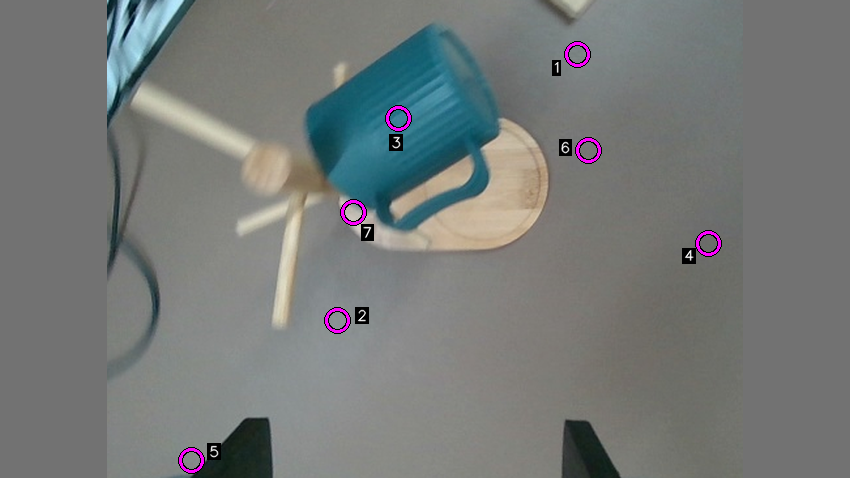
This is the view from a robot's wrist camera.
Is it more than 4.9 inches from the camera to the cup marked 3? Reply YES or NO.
YES
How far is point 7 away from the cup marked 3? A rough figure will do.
10 inches
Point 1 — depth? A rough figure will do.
21 inches
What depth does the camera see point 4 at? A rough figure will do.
21 inches
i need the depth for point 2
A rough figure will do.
22 inches
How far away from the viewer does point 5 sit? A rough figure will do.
23 inches
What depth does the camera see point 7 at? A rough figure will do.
21 inches
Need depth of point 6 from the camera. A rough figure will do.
21 inches
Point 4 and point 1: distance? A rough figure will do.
10 inches
